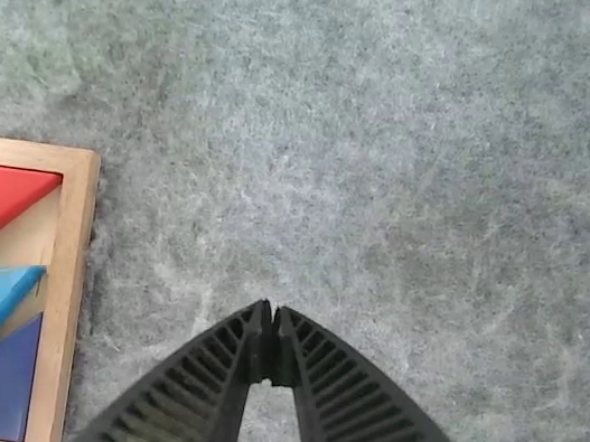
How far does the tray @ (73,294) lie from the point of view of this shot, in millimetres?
193 millimetres or so.
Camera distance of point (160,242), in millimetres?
It's 200 millimetres away.
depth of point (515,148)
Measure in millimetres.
203 millimetres, roughly.
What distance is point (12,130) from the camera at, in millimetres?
Its depth is about 205 millimetres.
